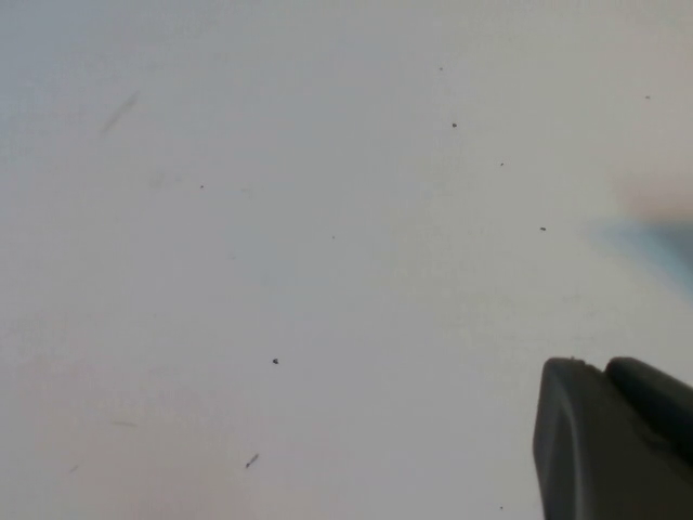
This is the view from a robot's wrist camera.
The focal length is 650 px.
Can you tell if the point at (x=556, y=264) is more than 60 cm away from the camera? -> Nope.
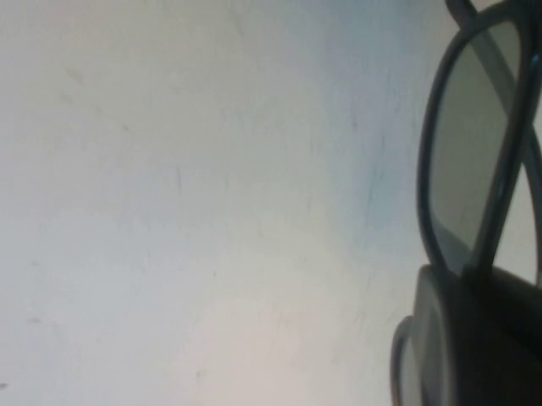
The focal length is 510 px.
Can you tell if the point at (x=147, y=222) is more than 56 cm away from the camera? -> Nope.
